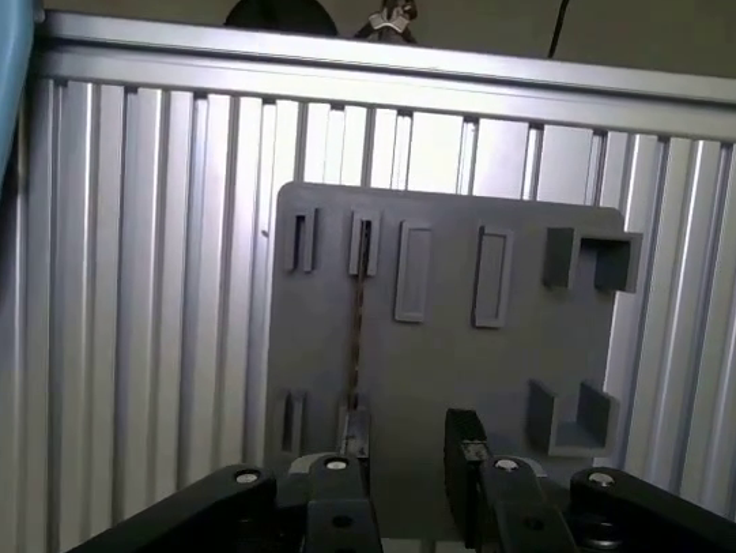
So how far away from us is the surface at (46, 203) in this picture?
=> Maybe 12.3 inches.
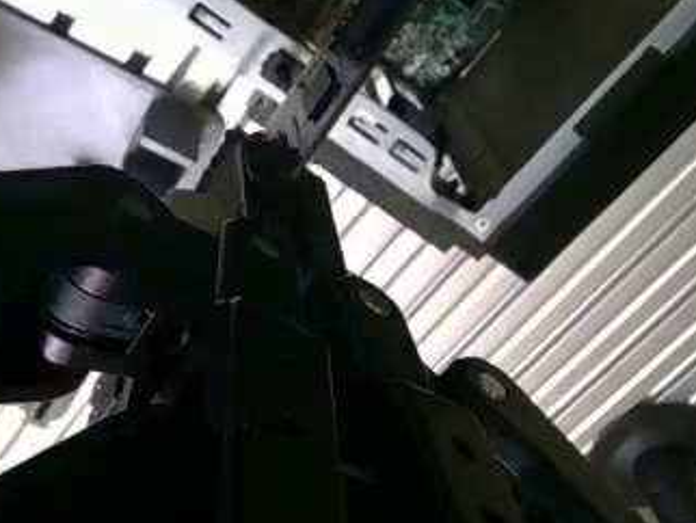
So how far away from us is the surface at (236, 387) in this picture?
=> Maybe 3.2 inches.
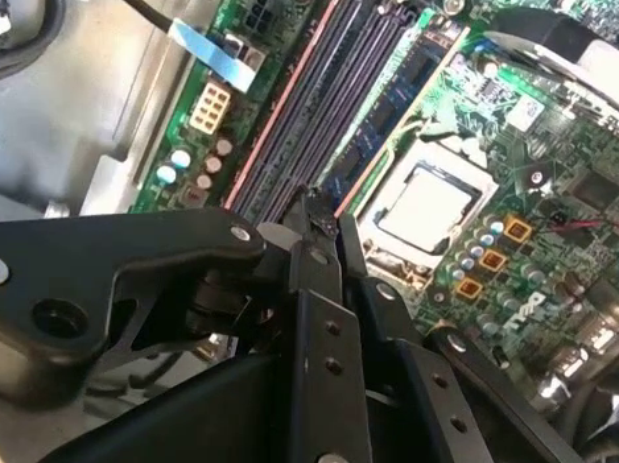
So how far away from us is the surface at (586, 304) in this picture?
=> Maybe 10.8 inches.
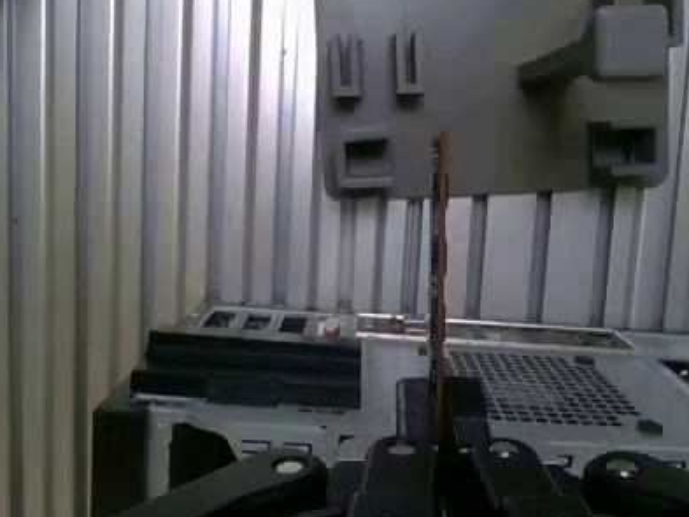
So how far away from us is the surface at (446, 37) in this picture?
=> Maybe 15.4 inches.
